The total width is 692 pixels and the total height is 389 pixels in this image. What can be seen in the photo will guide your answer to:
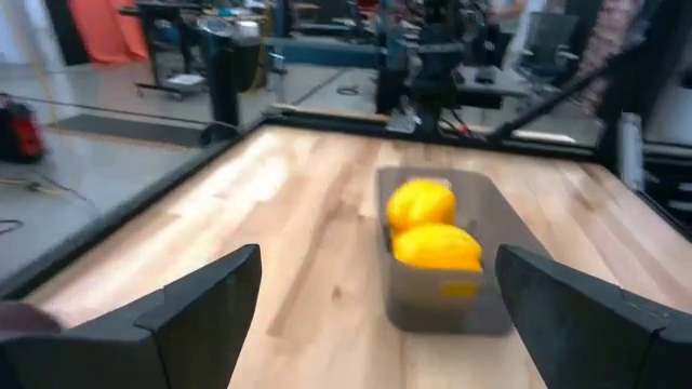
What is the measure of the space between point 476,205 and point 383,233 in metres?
0.12

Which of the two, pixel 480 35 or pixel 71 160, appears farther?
pixel 71 160

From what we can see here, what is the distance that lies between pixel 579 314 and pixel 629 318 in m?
0.01

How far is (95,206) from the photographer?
78.49 inches

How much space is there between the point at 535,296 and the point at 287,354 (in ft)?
0.82

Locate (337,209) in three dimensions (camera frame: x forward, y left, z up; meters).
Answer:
(0.502, 0.016, -0.016)

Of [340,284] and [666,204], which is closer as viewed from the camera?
[340,284]

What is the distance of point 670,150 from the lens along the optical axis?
76.6 centimetres

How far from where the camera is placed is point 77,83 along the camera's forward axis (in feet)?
14.16

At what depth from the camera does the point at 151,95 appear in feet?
13.34

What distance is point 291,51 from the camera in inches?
44.09

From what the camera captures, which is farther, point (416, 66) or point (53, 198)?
point (53, 198)

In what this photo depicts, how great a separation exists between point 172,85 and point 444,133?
4.24m

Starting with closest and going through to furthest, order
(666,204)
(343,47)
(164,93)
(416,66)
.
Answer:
(416,66)
(666,204)
(343,47)
(164,93)

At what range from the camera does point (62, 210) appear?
1.94 meters

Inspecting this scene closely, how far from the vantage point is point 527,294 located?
0.09 meters

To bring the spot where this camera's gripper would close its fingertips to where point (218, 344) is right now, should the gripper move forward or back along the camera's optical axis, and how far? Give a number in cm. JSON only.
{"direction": "back", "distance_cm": 3.1}

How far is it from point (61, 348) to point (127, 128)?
3.74m

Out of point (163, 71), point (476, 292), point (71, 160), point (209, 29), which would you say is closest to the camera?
point (476, 292)

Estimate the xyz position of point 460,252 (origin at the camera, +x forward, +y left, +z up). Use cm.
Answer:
(30.8, -9.8, -4.8)

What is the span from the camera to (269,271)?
379 millimetres

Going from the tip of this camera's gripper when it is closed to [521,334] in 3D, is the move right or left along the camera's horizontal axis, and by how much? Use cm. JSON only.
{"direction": "right", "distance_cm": 3.6}

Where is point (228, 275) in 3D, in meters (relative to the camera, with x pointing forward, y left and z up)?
(0.083, 0.029, -0.018)

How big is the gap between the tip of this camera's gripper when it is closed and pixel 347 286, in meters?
0.27

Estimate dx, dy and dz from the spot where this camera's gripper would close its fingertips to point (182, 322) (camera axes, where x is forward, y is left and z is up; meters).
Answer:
(-0.045, 0.041, -0.004)

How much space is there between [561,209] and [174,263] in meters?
0.55

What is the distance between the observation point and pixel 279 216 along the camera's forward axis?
18.72 inches
